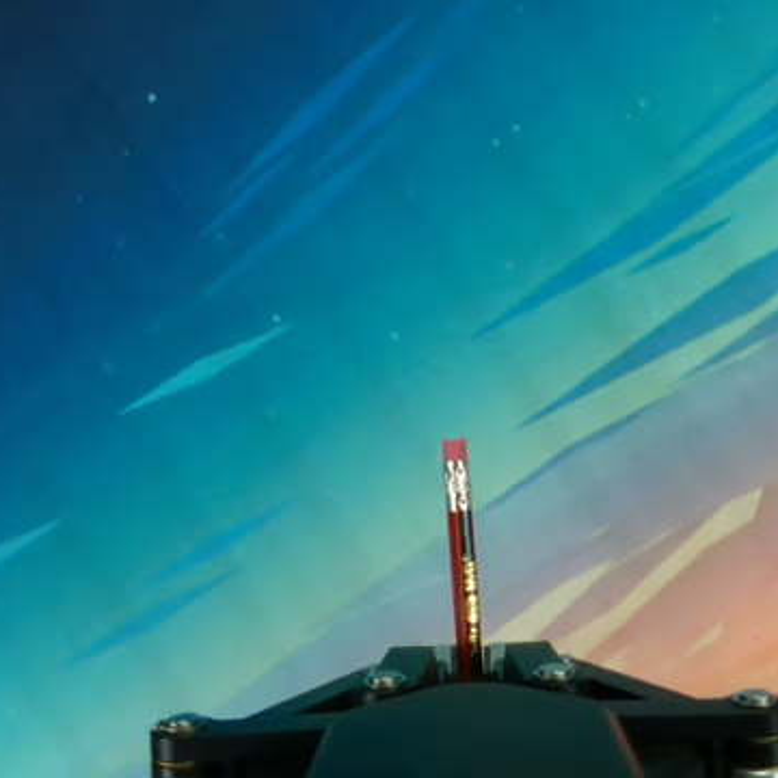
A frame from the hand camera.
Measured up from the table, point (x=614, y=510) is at 0.0 cm.
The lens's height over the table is 33.0 cm.
